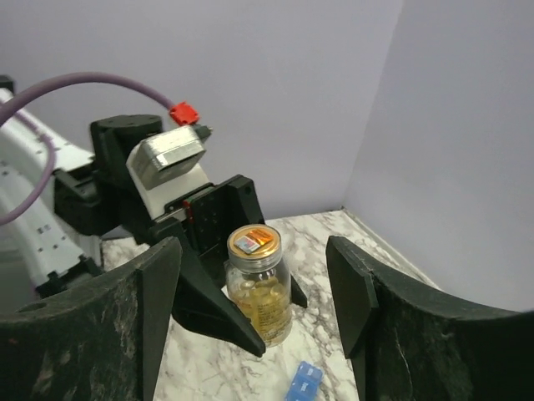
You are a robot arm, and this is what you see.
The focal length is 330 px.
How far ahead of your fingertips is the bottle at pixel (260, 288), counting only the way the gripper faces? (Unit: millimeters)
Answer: 20 mm
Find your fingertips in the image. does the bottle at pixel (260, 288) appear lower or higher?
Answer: lower
